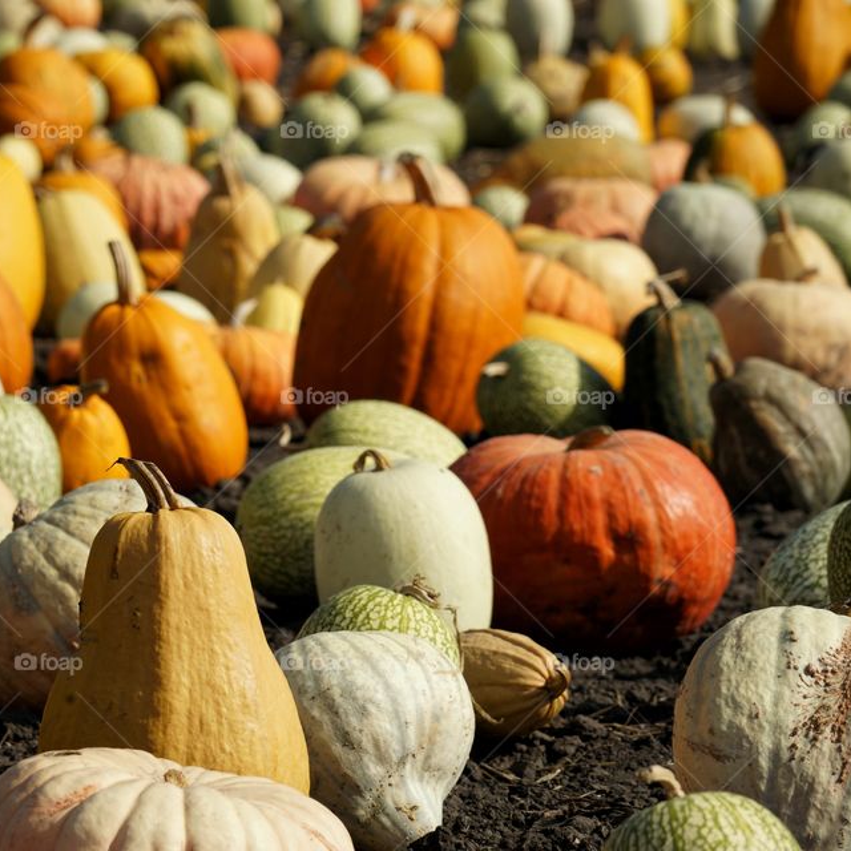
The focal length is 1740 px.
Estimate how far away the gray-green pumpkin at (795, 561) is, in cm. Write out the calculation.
Endpoints: (841, 502), (821, 607)
True size ≈ 32.1 cm
Size in the image = √((841 − 821)² + (607 − 502)²) = 107 px
Depth = focal length × true size ÷ size in the image = 1740 × 32.1 ÷ 107 = 522.0 cm
